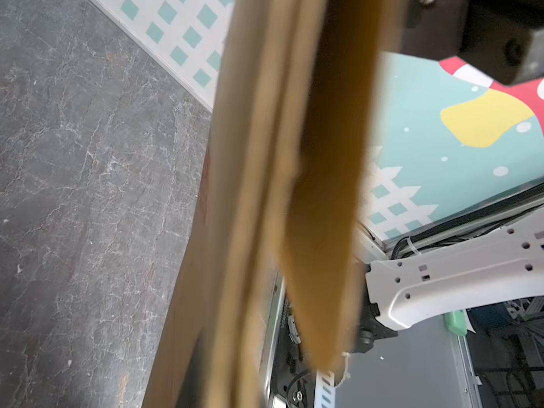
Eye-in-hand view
**Along the viewing direction, how far away is pixel (2,39)?
A: 9.9 inches
B: 14.1 inches
C: 6.9 inches
D: 4.9 inches**
B

**What is the Euclidean distance between pixel (125,186) and pixel (118,338)?
A: 11.3 inches
B: 19.1 inches
C: 6.7 inches**
C

**Out of pixel (125,186) and pixel (192,171), which is closer in?
A: pixel (125,186)
B: pixel (192,171)**
A

**Which is nearest the camera out of pixel (199,59) and pixel (10,354)?
A: pixel (10,354)
B: pixel (199,59)**
A

**Which one is less deep in the scene, pixel (295,302) or pixel (118,338)?
A: pixel (118,338)
B: pixel (295,302)**
B

**how far is pixel (199,59) from pixel (295,302) in real life
A: 106.1 inches
B: 50.7 inches
C: 24.3 inches
D: 11.6 inches**
C

